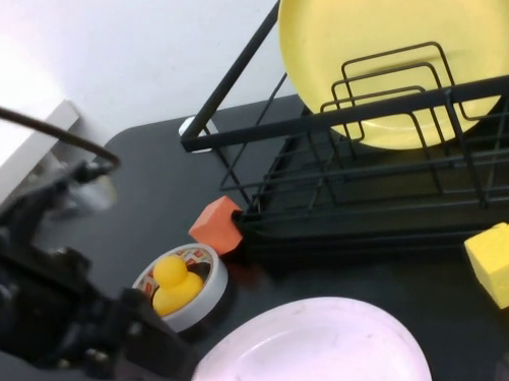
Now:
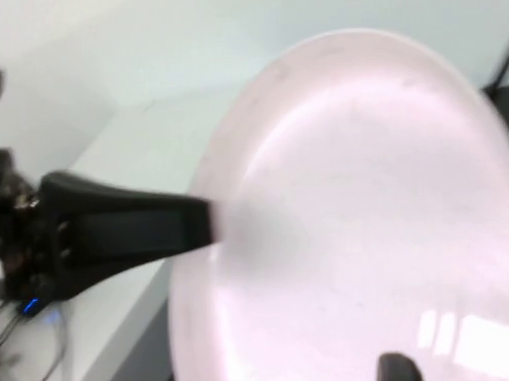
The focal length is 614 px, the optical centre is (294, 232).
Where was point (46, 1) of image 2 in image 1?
out of view
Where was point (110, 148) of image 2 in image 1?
out of view
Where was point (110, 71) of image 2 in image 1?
out of view
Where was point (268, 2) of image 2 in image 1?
[20, 29]
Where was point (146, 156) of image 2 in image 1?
out of view
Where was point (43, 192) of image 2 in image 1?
moved
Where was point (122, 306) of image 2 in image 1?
out of view
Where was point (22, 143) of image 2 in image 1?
out of view
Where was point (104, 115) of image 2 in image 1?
out of view
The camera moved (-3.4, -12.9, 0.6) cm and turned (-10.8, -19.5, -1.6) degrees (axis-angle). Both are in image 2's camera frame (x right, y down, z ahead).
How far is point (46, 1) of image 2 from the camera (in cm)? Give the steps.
Same point in image 1: out of view, so can't triangulate
Estimated depth ≈ 113.8 cm
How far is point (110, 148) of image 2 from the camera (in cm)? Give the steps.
Same point in image 1: out of view, so can't triangulate
Estimated depth ≈ 120.9 cm
